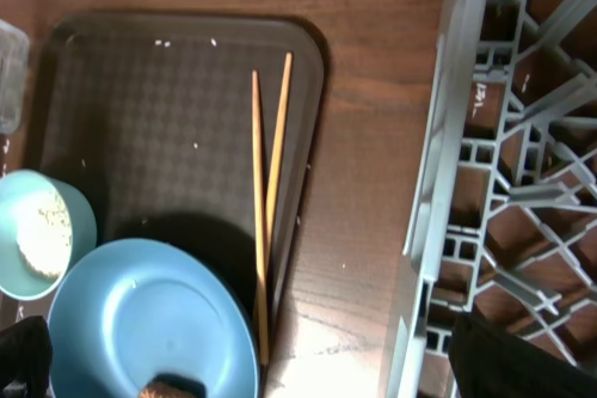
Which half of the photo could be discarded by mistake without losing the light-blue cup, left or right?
right

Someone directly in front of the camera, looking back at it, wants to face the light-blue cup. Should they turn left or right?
right

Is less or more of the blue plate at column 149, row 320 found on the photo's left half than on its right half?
more

